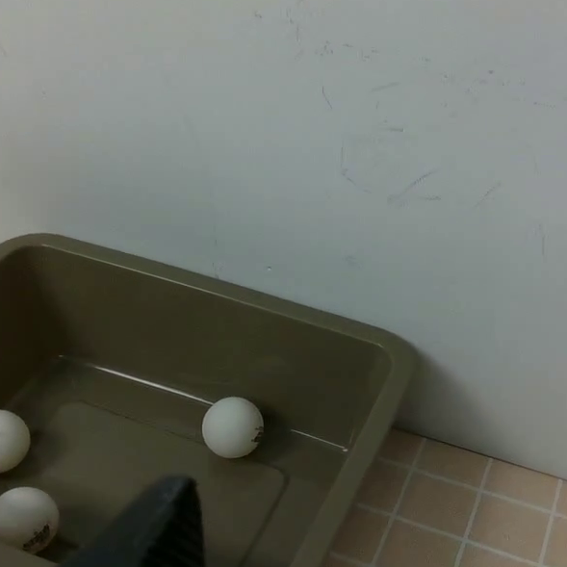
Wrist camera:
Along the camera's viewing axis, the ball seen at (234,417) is 56.7cm out.
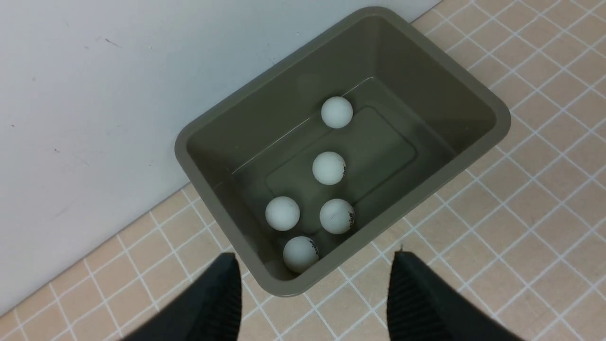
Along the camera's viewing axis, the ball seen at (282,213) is 47.6cm out.
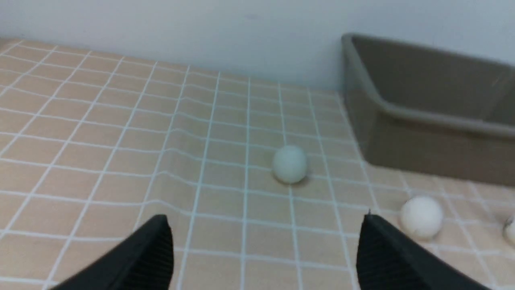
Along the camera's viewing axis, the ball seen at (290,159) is 37.1cm out.
